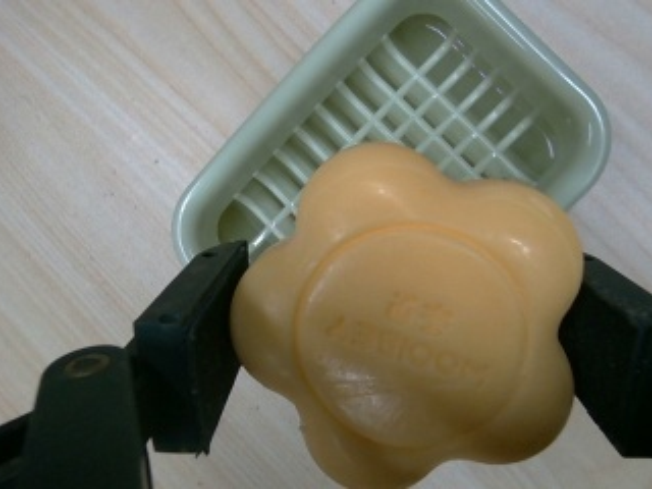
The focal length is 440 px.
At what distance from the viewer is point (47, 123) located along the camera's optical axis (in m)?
0.184

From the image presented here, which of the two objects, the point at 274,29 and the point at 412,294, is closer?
the point at 412,294

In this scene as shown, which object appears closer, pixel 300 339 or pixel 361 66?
pixel 300 339

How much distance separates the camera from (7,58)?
0.185 metres

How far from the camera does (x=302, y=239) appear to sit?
75 mm

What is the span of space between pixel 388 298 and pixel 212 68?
0.441 feet

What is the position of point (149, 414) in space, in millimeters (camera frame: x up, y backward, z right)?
(-27, -71, -28)

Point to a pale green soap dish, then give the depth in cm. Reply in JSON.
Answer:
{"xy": [451, 92], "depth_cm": 14.0}

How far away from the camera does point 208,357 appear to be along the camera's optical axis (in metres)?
0.074

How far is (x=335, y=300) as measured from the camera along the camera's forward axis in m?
0.071

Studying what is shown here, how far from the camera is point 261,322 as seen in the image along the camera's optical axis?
3.04 inches

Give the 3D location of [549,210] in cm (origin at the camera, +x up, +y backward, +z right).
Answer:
(0.6, -7.2, 3.8)

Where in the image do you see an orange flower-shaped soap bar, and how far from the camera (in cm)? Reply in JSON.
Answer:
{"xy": [410, 314], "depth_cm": 6.9}

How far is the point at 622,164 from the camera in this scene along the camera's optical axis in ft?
0.471

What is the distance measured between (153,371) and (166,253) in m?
0.116

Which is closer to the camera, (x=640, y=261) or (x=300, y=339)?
(x=300, y=339)

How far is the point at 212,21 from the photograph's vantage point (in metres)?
0.167

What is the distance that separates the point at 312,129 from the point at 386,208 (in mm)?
83

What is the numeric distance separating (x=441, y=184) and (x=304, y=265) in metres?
0.027
